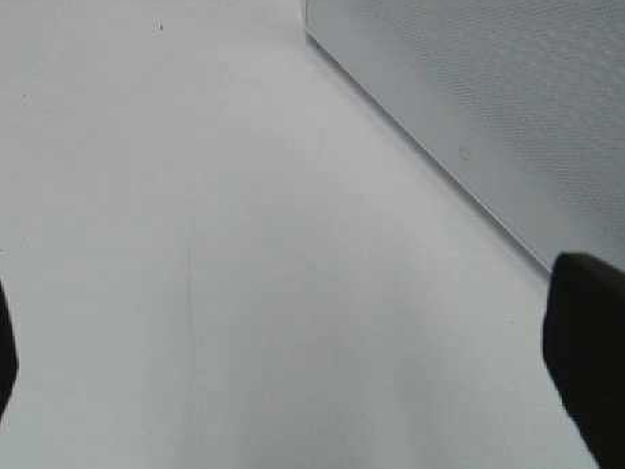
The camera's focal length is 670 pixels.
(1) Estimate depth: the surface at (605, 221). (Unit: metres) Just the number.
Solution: 0.347
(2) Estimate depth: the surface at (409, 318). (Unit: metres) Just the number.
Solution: 0.390
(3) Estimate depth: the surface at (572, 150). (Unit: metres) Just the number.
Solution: 0.344
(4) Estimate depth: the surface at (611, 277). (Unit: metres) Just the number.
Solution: 0.112
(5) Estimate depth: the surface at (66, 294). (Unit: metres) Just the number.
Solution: 0.383
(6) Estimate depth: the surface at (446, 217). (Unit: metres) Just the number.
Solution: 0.434
